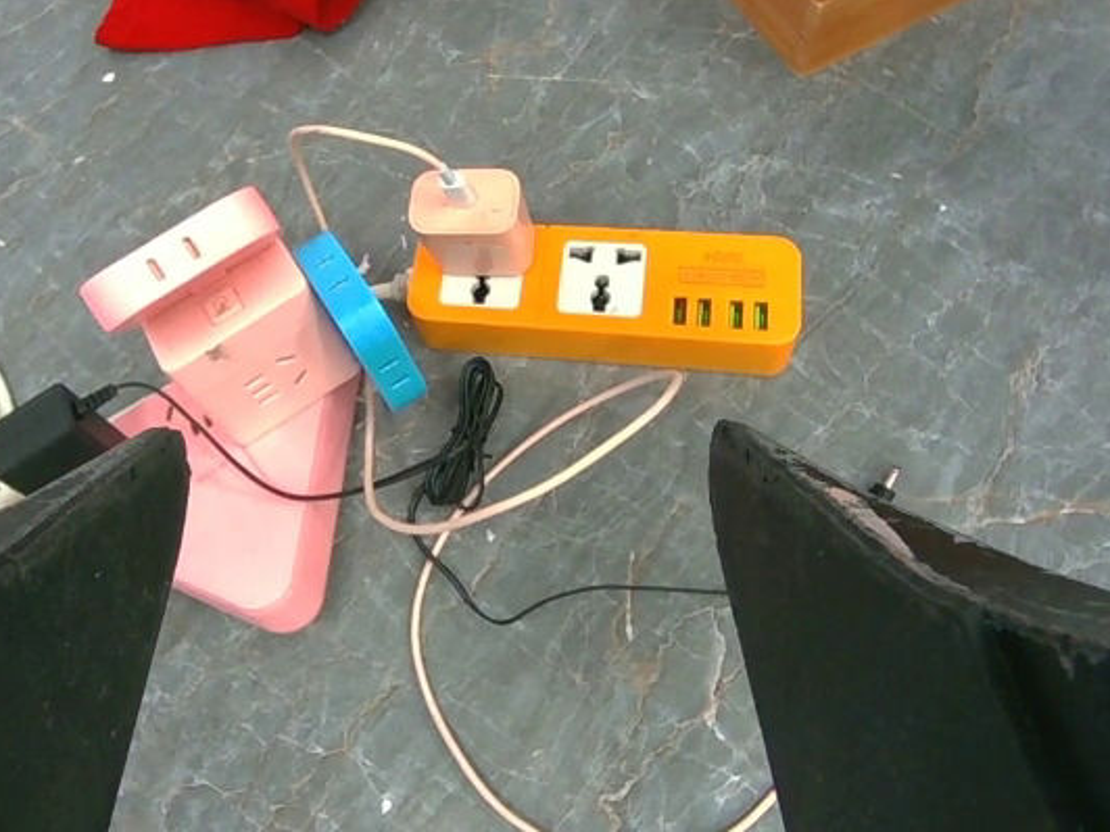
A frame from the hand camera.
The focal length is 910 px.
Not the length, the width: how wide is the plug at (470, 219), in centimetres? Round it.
5 cm wide.
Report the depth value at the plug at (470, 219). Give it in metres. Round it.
Roughly 0.34 m.
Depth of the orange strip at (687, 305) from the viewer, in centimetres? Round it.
The camera is 36 cm from the orange strip at (687, 305).
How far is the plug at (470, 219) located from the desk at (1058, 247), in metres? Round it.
roughly 0.25 m
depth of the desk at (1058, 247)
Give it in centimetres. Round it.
It's roughly 38 cm from the lens.
